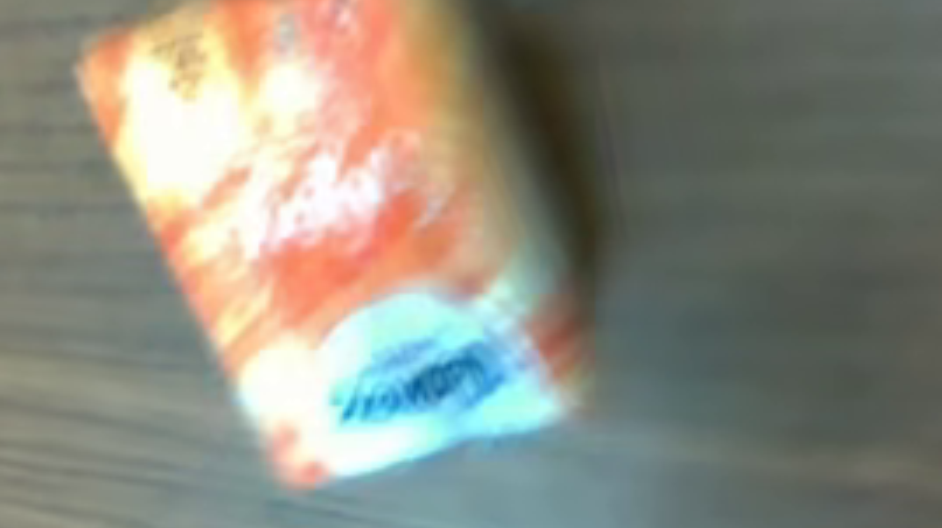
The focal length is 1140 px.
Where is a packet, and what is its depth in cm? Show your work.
Location: (306, 124)
Edge pixels: (182, 288), (520, 145)
Span in pixels = √((520 - 182)² + (288 - 145)²) = 367 px
Physical span ≈ 5.3 cm
Depth = focal length · physical span / span in pixels = 1140 · 5.3 / 367 = 16.5 cm
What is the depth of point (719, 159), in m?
0.171
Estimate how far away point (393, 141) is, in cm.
15.2
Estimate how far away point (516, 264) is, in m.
0.156
